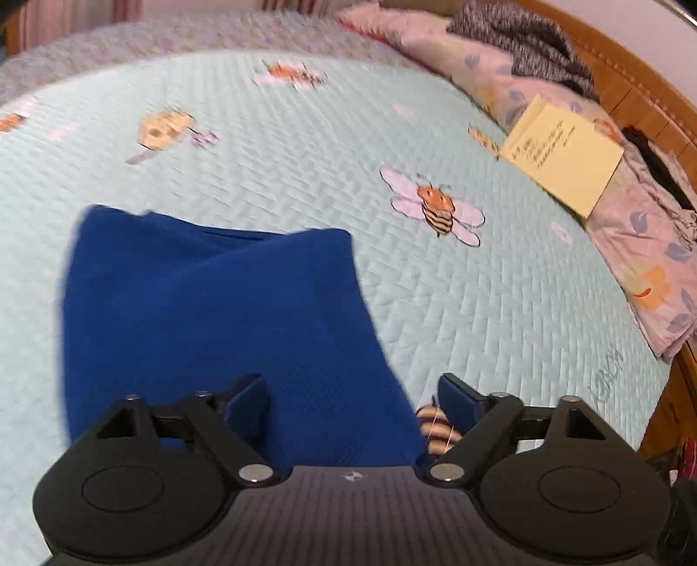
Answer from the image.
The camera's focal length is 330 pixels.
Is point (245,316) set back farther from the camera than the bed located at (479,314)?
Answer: No.
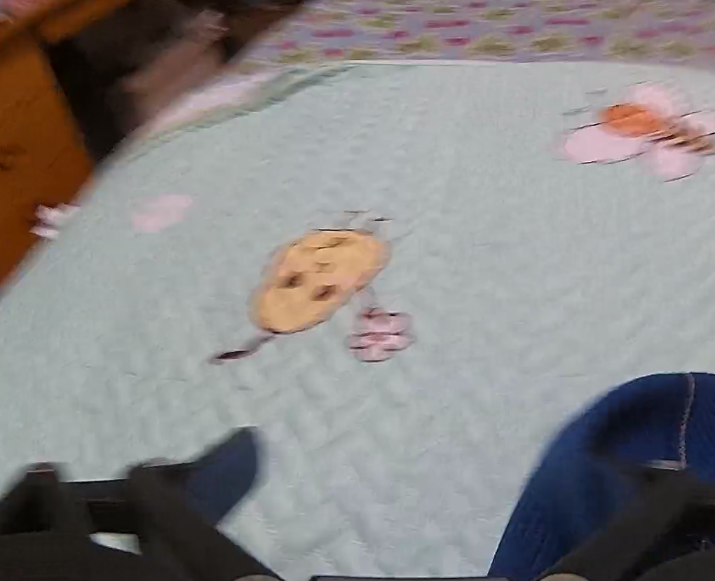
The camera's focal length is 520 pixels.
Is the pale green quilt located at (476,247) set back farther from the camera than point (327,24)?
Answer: No.
